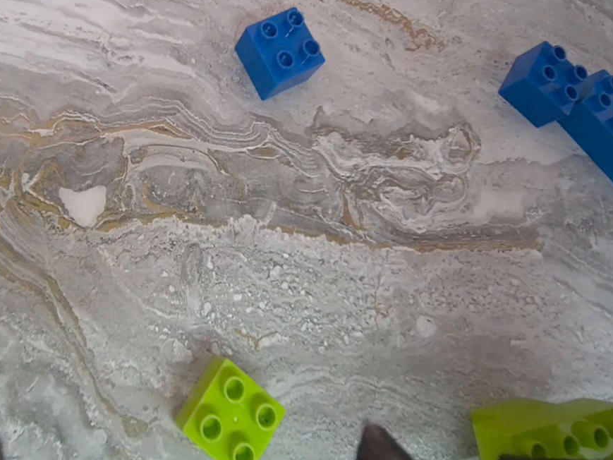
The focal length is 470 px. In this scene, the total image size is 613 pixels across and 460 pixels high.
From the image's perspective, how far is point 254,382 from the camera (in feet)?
0.732

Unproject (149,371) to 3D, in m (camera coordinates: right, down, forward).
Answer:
(-0.069, 0.057, 0.202)

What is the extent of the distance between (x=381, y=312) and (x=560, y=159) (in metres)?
0.154

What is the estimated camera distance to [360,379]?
0.247 m

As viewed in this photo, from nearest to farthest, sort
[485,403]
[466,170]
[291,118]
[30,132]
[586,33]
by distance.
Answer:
1. [30,132]
2. [291,118]
3. [485,403]
4. [466,170]
5. [586,33]

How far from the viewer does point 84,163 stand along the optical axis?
0.201 meters

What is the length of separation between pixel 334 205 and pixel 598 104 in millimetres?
169

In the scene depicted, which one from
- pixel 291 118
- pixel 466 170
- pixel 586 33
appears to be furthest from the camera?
pixel 586 33

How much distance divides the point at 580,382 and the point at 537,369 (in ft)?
0.089

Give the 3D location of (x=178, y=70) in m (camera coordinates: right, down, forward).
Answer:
(-0.065, -0.076, 0.229)

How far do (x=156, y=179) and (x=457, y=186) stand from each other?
0.552 feet

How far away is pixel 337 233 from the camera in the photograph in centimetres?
25.4

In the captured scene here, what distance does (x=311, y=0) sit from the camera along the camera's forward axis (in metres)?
0.272

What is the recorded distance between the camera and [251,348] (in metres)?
0.224

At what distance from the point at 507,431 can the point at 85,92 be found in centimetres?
23.9

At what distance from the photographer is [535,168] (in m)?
0.320

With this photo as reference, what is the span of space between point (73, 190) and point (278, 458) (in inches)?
5.67

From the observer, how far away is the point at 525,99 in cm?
31.4

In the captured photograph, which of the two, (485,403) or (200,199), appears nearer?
(200,199)

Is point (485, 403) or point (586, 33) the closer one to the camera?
point (485, 403)

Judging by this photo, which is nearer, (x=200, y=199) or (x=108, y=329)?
(x=108, y=329)

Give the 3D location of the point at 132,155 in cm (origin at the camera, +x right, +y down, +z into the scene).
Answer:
(-8.2, -3.3, 21.2)

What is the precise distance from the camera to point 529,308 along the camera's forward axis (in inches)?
11.74
